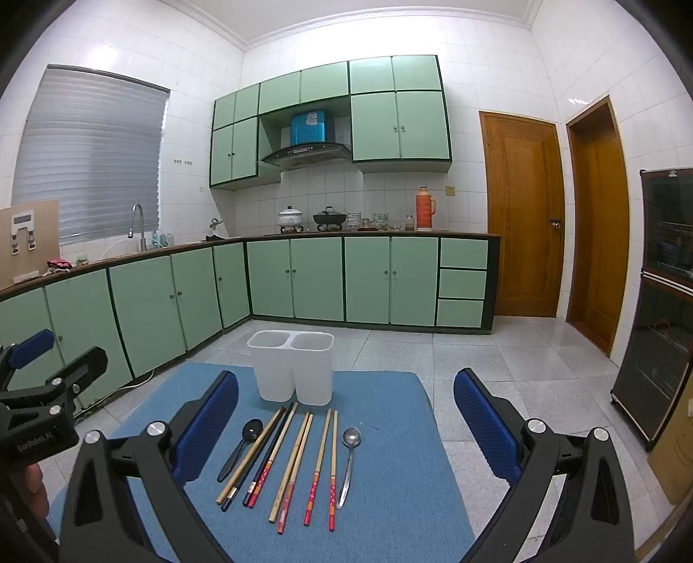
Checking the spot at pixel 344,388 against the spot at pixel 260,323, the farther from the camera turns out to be the spot at pixel 260,323.
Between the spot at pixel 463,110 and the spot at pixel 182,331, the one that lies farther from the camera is the spot at pixel 463,110.
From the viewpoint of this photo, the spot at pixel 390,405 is 46 cm away.
